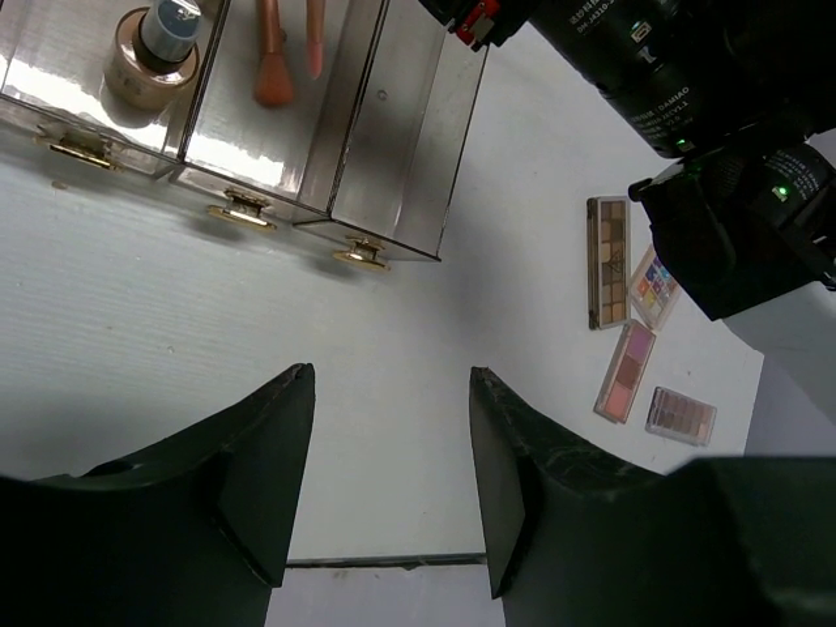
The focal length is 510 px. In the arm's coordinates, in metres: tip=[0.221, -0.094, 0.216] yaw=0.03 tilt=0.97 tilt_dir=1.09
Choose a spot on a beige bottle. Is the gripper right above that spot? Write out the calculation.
Beige bottle: pixel (154, 59)
Where the gripper would land: (211, 324)
Offset right in the image ≈ -0.038 m
Offset up in the image ≈ 0.126 m
Image right, in the arm's axes = (cos(yaw), sin(yaw)) = (cos(0.03), sin(0.03)) = (1.000, 0.030)
Image up, in the arm's axes = (-sin(yaw), cos(yaw)) = (-0.030, 1.000)
Move = offset right · image right + offset up · image up = -0.038 · (1.000, 0.030) + 0.126 · (-0.030, 1.000) = (-0.042, 0.125) m
Target = tip + move = (0.221, -0.094) + (-0.042, 0.125) = (0.179, 0.031) m
Distance to move = √((-0.042)² + 0.125²) = 0.132 m
Lined up (within 0.02 m)? 0.132 ≥ 0.02, so no
